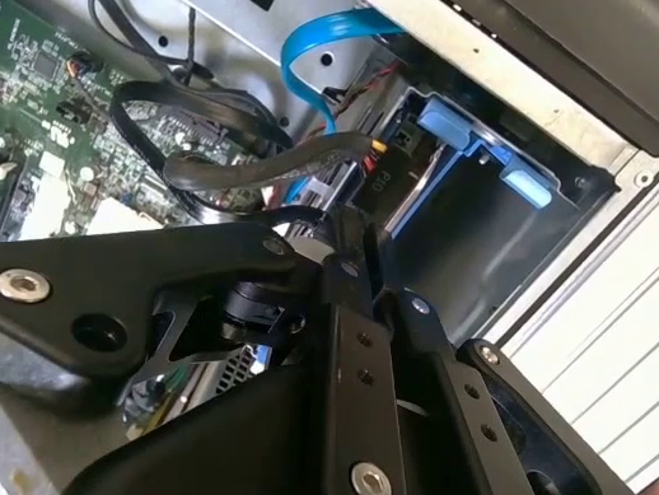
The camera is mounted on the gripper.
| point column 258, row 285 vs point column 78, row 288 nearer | point column 78, row 288 |
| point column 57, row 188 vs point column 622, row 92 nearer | point column 622, row 92 |
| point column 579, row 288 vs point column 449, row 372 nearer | point column 449, row 372 |
